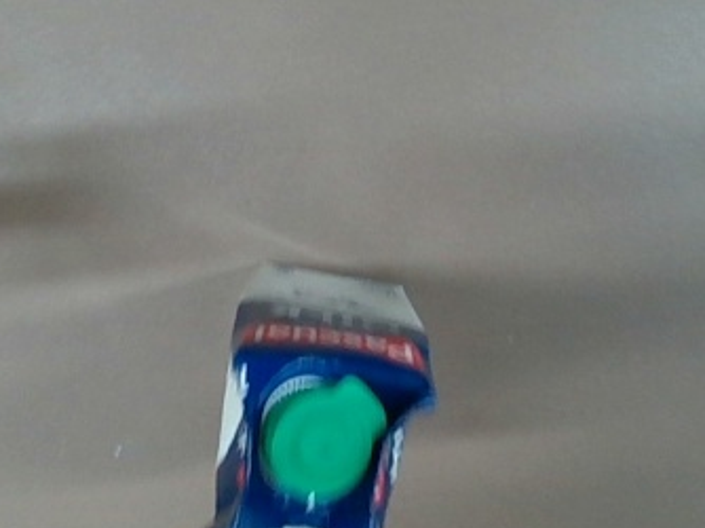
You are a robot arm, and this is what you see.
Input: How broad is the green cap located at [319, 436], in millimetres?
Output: 35 mm
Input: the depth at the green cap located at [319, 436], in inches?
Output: 8.9 in
